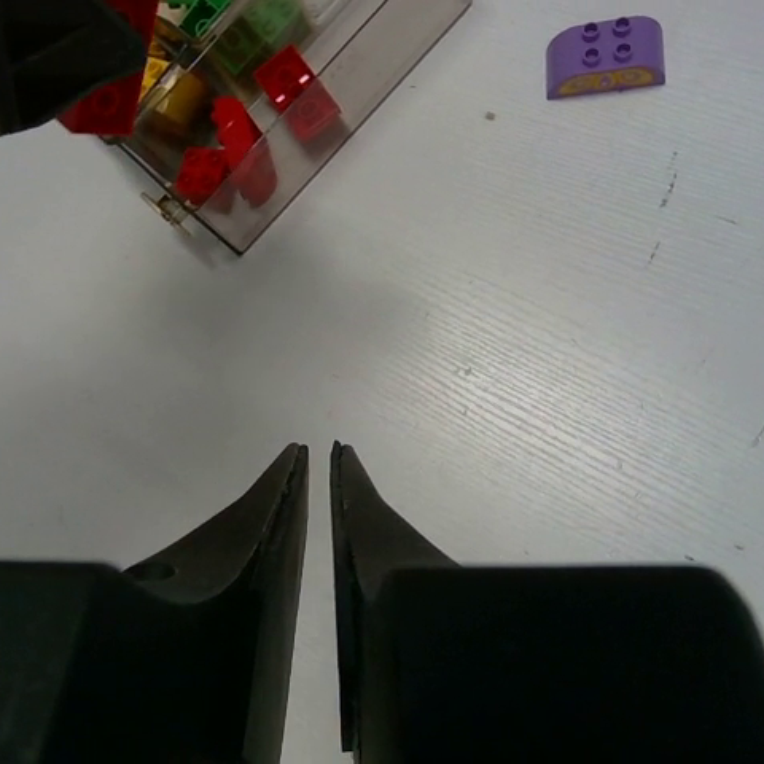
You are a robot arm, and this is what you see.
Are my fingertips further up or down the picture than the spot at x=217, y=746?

The fingertips are further up in the picture.

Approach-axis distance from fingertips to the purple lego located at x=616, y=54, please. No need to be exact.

About 27 cm along the axis.

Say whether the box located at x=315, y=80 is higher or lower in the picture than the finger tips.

The box located at x=315, y=80 is higher in the picture.

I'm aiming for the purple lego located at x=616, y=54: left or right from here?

It's right for the purple lego located at x=616, y=54.

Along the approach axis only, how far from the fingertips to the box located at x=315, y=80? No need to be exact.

Approx. 27 cm.

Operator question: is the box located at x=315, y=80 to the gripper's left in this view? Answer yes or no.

yes

